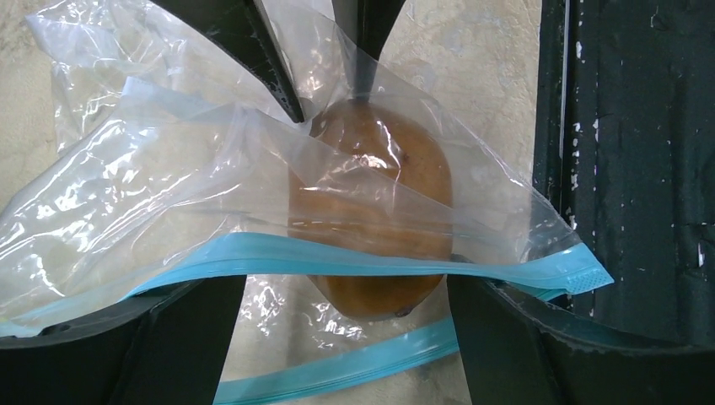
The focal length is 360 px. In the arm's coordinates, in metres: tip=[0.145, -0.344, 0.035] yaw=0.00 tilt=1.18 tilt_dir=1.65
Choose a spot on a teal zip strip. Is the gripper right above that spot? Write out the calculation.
Teal zip strip: pixel (253, 253)
Where the gripper would land: (344, 264)
Gap right in the picture ≈ -0.012 m
Gap up in the picture ≈ -0.006 m (as if seen from straight overhead; perspective puts the point's pixel above the landing spot)
Picture right, in the arm's axes = (cos(yaw), sin(yaw)) = (cos(0.00), sin(0.00)) = (1.000, 0.000)
Picture up, in the arm's axes = (-sin(yaw), cos(yaw)) = (0.000, 1.000)
Move = gap right × picture right + gap up × picture up = -0.012 × (1.000, 0.000) + (-0.006) × (0.000, 1.000) = (-0.012, -0.006) m
Goal = tip + move = (0.145, -0.344) + (-0.012, -0.006) = (0.133, -0.350) m
Distance to move = √((-0.012)² + (-0.006)²) = 0.013 m
Lined up (within 0.02 m)? 0.013 < 0.02, so yes
